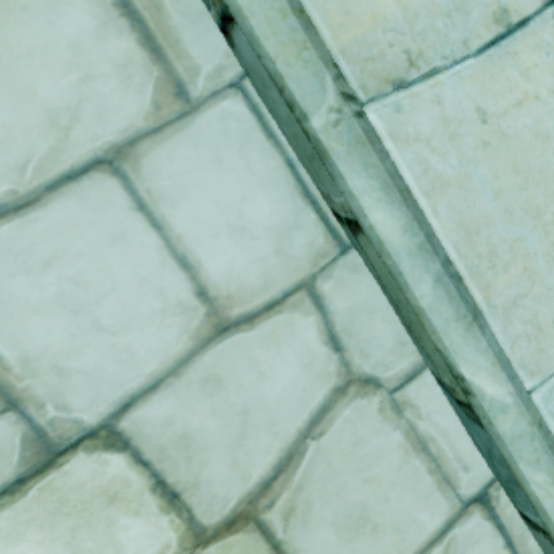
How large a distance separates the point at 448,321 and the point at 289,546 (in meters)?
0.64

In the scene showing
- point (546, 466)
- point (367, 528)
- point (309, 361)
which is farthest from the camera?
point (367, 528)

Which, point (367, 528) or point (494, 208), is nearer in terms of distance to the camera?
point (494, 208)

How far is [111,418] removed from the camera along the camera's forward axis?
1256 mm

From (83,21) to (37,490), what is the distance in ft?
2.51

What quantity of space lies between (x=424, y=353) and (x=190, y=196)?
1.74ft

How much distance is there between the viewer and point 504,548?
1.48 metres

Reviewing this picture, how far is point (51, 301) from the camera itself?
119cm

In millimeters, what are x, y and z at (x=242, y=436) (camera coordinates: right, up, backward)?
(-46, -274, -1305)

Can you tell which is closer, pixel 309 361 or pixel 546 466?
pixel 546 466

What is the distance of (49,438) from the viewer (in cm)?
124

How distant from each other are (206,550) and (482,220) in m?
0.79

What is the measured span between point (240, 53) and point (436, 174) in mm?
408

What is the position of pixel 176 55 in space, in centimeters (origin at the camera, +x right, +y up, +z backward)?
(-17, 39, -113)

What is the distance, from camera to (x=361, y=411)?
1.35 metres

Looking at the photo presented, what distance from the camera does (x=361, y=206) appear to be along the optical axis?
89 cm

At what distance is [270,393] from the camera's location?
1.30 meters

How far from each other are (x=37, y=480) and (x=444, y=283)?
2.46ft

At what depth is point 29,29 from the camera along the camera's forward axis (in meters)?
1.08

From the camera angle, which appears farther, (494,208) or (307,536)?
(307,536)

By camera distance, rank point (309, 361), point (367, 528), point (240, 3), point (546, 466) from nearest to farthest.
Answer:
point (240, 3), point (546, 466), point (309, 361), point (367, 528)

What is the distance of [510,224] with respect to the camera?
3.14 ft

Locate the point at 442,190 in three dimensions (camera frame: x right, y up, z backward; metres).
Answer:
(0.24, 0.13, -0.92)
